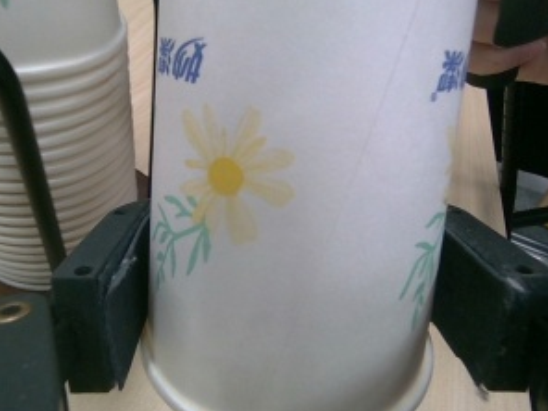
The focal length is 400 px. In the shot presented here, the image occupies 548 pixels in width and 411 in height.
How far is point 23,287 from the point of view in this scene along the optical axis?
15.9cm

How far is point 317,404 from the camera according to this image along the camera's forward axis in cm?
6.1

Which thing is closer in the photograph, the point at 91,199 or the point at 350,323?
the point at 350,323

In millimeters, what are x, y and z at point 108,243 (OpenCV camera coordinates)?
(-29, 7, 69)

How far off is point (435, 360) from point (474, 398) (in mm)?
22

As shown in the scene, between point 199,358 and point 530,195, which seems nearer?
point 199,358

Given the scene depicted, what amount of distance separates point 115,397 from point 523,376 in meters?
0.142

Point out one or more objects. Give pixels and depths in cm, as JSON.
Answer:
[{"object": "single paper cup", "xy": [297, 208], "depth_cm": 5.2}]

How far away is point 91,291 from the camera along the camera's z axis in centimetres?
5.9

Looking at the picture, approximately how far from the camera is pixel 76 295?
6.0cm

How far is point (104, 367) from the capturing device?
6.3cm

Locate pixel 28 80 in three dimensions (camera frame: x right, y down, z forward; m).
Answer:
(-0.064, -0.033, 0.099)

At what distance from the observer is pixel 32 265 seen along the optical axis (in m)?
0.149

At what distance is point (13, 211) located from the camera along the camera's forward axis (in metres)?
0.128

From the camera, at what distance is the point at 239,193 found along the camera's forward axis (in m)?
0.053

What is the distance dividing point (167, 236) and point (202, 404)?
0.028 meters

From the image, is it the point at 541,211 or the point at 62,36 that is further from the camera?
the point at 541,211
